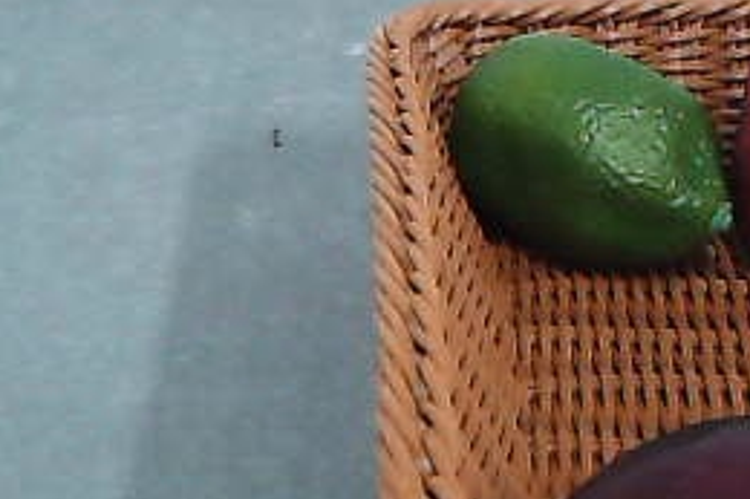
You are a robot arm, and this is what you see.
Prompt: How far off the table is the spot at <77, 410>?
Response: Its height is 0.0 cm.

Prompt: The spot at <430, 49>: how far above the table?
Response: Its height is 5.5 cm.

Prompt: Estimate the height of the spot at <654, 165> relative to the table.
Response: Its height is 5.0 cm.

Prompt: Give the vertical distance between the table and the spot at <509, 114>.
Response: It's 5.5 cm up.

